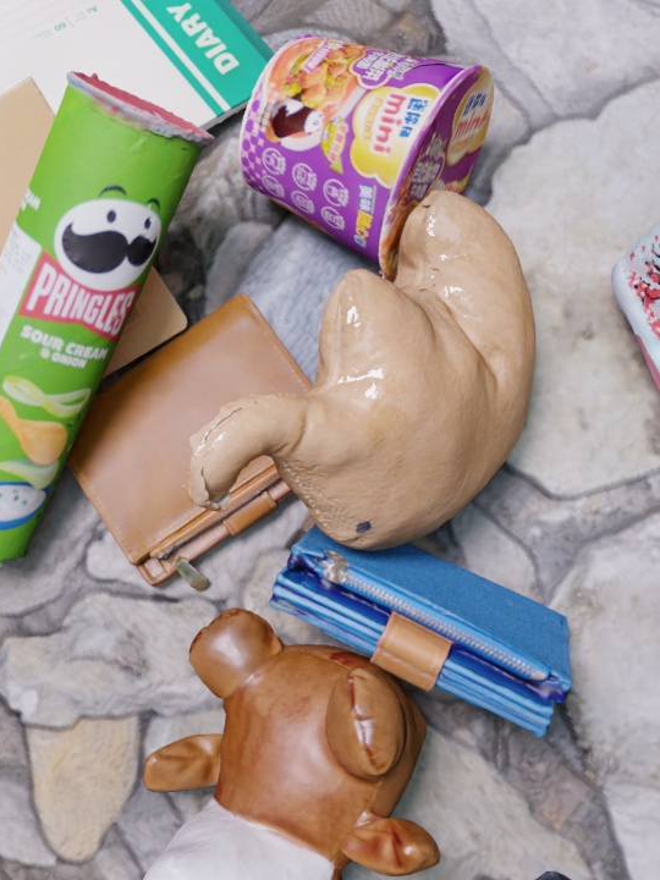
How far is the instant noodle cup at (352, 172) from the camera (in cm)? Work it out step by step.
Opposite edges: (270, 60), (464, 190)
Physical span ≈ 12.0 cm
Span in the image = sqrt((464 - 270)^2 + (190 - 60)^2) = 234 px
Focal length ≈ 1120 px
Depth = focal length * physical span / span in the image = 1120 * 12.0 / 234 = 57.4 cm
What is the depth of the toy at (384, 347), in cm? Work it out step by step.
Opposite edges: (482, 207), (201, 506)
Physical span ≈ 18.5 cm
Span in the image = sqrt((482 - 201)^2 + (506 - 207)^2) = 410 px
Depth = focal length * physical span / span in the image = 1120 * 18.5 / 410 = 50.5 cm
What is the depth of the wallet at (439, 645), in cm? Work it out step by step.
Opposite edges: (288, 559), (571, 687)
Physical span ≈ 14.5 cm
Span in the image = sqrt((571 - 288)^2 + (687 - 559)^2) = 311 px
Depth = focal length * physical span / span in the image = 1120 * 14.5 / 311 = 52.2 cm
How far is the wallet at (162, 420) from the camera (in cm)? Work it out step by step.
Opposite edges: (94, 510), (302, 371)
Physical span ≈ 13.1 cm
Span in the image = sqrt((302 - 94)^2 + (510 - 371)^2) = 250 px
Depth = focal length * physical span / span in the image = 1120 * 13.1 / 250 = 58.7 cm
